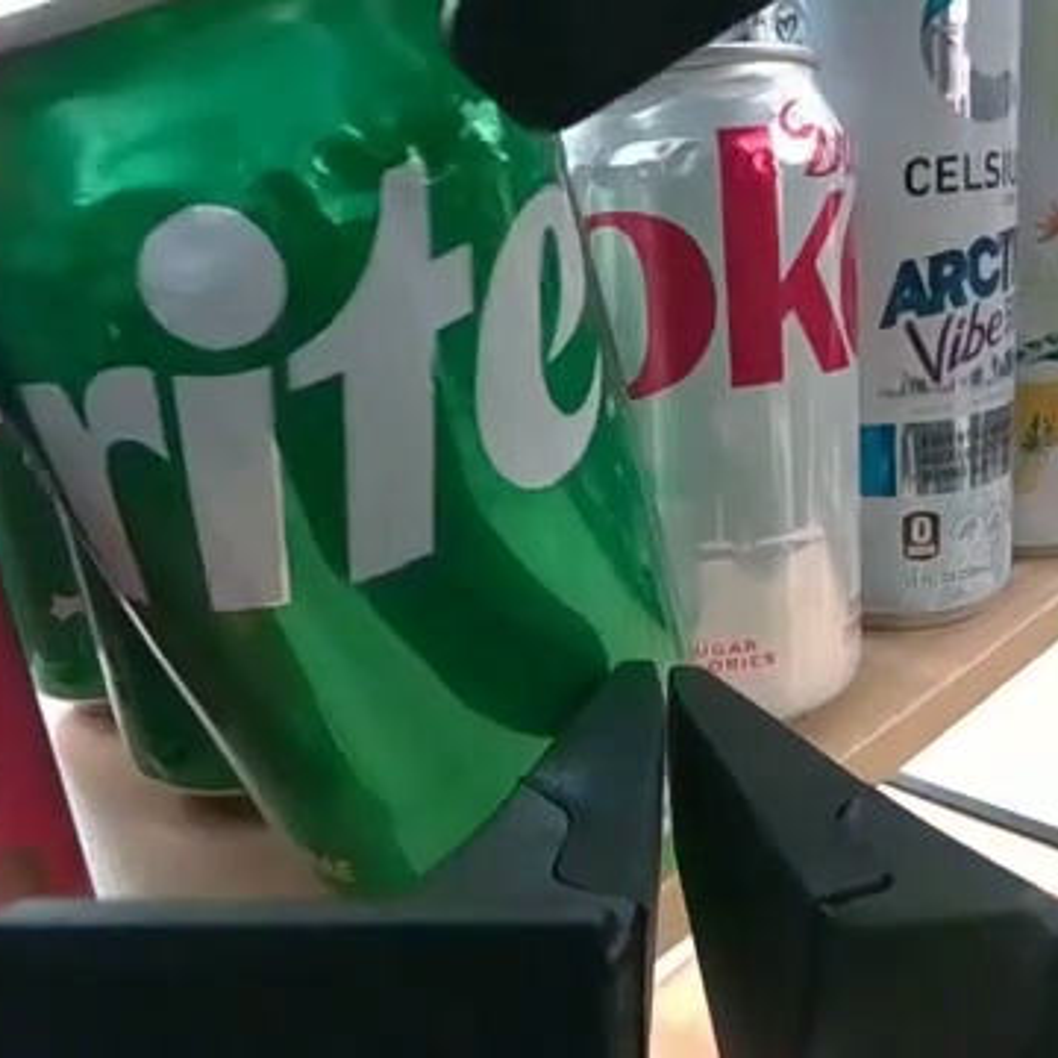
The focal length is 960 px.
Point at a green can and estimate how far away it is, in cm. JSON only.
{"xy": [257, 277], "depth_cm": 9.3}
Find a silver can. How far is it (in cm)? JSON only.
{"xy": [715, 180], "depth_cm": 14.8}
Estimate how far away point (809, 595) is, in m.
0.174
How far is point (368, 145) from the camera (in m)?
0.093
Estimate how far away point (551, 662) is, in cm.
11.8
